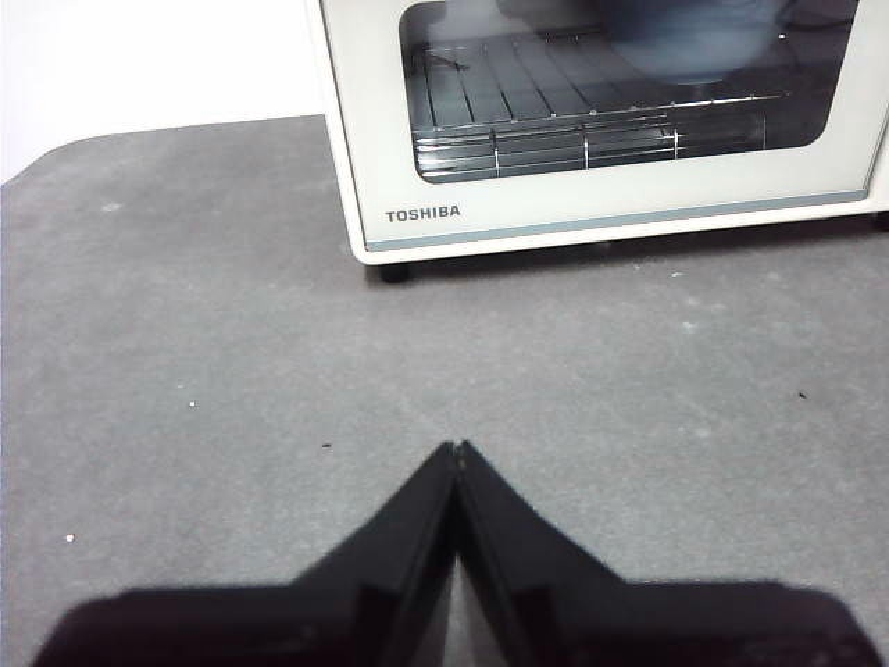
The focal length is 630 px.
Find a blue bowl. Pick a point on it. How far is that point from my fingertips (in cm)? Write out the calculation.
Where the fingertips would meet: pixel (454, 461), depth ≈ 13.3 cm
Blue bowl: pixel (688, 36), depth ≈ 31.1 cm
Ahead = object depth − fingertip depth = 31.1 − 13.3 = 17.8 cm
Right of the fingertips ≈ 11.5 cm
Down from the fingertips ≈ -17.3 cm
Distance = √(ahead² + right² + down²) = √(17.8² + 11.5² + (-17.3)²) = 27.4 cm
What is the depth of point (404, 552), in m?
0.086
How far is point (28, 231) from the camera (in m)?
0.484
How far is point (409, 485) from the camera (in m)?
0.108
